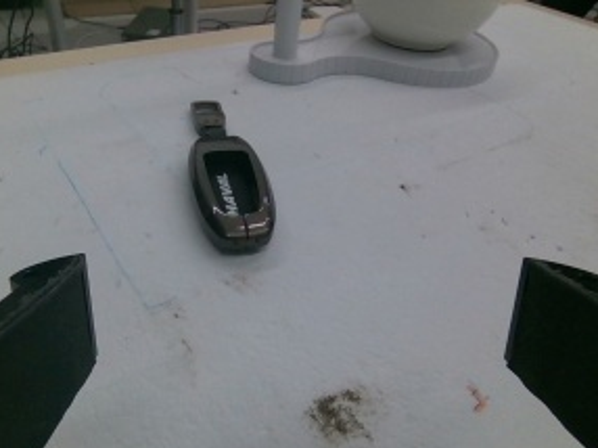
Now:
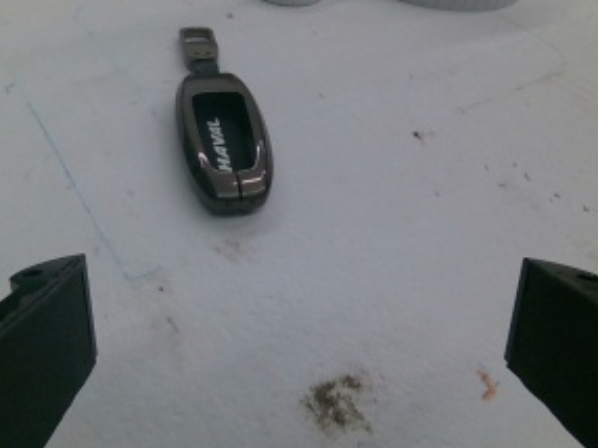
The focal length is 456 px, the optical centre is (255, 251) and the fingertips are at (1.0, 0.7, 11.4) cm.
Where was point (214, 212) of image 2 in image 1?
[223, 251]
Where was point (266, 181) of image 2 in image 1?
[270, 223]
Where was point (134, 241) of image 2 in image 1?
[152, 276]
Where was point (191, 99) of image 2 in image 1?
[202, 156]
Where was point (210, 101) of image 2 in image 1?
[219, 159]
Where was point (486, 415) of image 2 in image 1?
[478, 425]
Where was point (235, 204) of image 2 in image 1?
[242, 242]
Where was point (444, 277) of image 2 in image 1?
[433, 305]
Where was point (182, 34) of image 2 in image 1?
[194, 106]
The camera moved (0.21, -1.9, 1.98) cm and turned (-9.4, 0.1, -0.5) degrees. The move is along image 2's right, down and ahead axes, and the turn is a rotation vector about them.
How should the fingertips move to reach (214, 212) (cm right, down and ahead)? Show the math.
Same point in image 1: (223, 251)
Lens distortion: small
Without the rotation = (223, 251) rotated by (9.4, -0.1, 0.5) degrees = (222, 175)
Parallax in y = 175 - 212 = -37 px
Pixels from centre = 175 - 251 = -76 px
Depth = (focal length * move down - pixels from centre * move ahead) / parallax = (456 * (-1.9) - (-76) * 1.98) / (-37) = (-866.4 - (-150.48)) / (-37) = -715.92 / (-37) = 19.3 cm
Right of the camera = (x - centre x) * depth / focal length = (214 - 255) * 19.3 / 456 = -1.7 cm
Down from the camera = (y - centre y) * depth / focal length = (212 - 251) * 19.3 / 456 = -1.7 cm
From the fingertips = (right, down, depth) - fingertips = (-1.7, -1.7, 19.3) - (1.0, 0.7, 11.4) = (-2.7, -2.4, 7.9) cm
Would closing now pinch that exact spot? no
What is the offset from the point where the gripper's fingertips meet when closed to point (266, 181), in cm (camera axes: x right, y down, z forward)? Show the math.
Same point in image 1: (270, 223)
Lens distortion: small
Without the rotation = (270, 223) rotated by (9.4, -0.1, 0.5) degrees = (270, 147)
Parallax in y = 147 - 181 = -34 px
Pixels from centre = 147 - 251 = -104 px
Depth = (focal length * move down - pixels from centre * move ahead) / parallax = (456 * (-1.9) - (-104) * 1.98) / (-34) = (-866.4 - (-205.92)) / (-34) = -660.48 / (-34) = 19.4 cm
Right of the camera = (x - centre x) * depth / focal length = (266 - 255) * 19.4 / 456 = 0.5 cm
Down from the camera = (y - centre y) * depth / focal length = (181 - 251) * 19.4 / 456 = -3.0 cm
From the fingertips = (right, down, depth) - fingertips = (0.5, -3.0, 19.4) - (1.0, 0.7, 11.4) = (-0.5, -3.7, 8.0) cm
Would closing now pinch that exact spot? no
